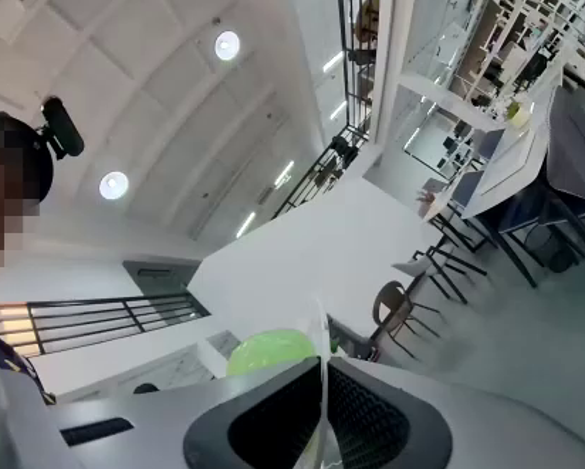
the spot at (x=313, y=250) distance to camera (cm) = 373
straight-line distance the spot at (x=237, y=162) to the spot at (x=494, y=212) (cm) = 701
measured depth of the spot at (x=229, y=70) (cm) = 481
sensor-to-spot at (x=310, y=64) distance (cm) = 503
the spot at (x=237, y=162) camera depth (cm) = 693
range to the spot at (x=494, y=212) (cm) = 105
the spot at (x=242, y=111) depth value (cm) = 597
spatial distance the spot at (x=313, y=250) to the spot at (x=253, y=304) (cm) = 149
